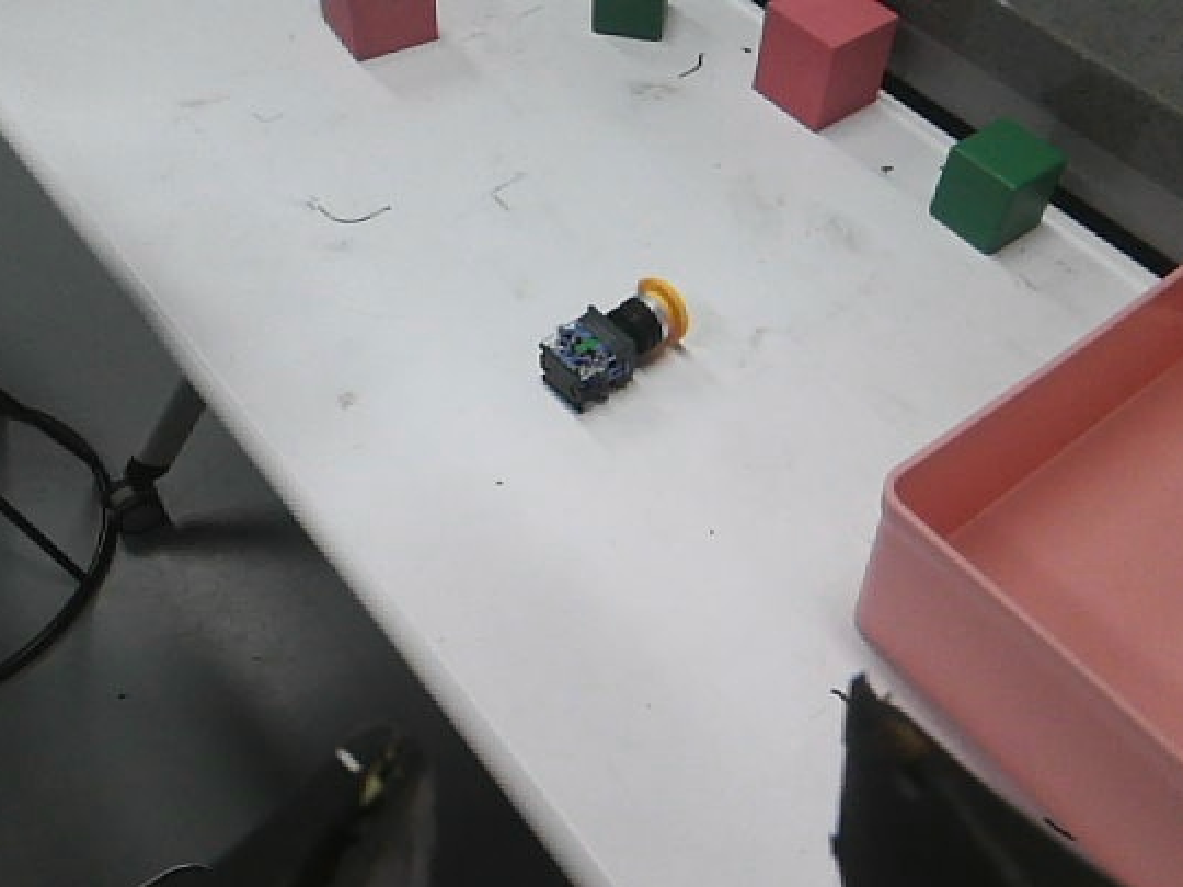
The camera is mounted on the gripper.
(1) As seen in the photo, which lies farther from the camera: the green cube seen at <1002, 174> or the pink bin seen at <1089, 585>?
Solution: The farther one is the green cube.
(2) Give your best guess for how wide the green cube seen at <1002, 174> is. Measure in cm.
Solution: 6.4 cm, roughly.
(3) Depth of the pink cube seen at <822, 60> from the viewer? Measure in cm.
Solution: Its depth is about 65.4 cm.
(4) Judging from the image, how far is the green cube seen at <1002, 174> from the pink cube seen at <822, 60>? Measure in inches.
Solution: About 5.3 in.
